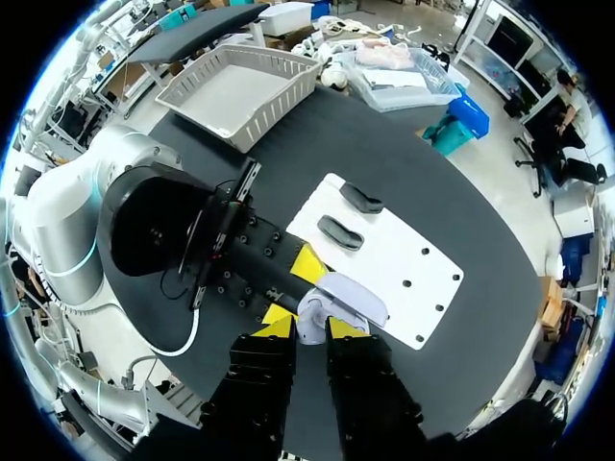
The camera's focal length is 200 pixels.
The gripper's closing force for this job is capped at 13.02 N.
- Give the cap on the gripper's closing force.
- 13.02 N
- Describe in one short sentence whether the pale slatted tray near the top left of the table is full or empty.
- The tray is empty.
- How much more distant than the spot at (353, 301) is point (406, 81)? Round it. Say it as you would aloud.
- Fourteen inches
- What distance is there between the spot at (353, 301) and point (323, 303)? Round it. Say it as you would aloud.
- One inch
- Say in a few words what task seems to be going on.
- Robot arms handling a small pale object
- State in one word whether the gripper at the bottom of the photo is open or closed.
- Open
